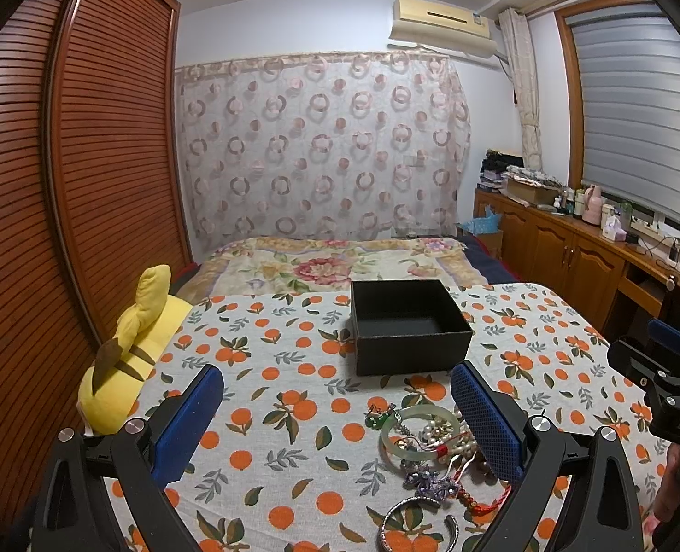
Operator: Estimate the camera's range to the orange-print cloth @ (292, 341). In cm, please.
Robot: 36.5
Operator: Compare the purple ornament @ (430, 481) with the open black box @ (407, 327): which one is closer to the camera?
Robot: purple ornament
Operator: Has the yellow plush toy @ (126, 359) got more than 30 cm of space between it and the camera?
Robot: Yes.
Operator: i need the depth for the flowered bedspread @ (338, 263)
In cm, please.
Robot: 133.3
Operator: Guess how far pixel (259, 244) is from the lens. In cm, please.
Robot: 144.2
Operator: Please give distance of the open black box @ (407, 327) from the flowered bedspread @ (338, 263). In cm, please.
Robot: 96.4
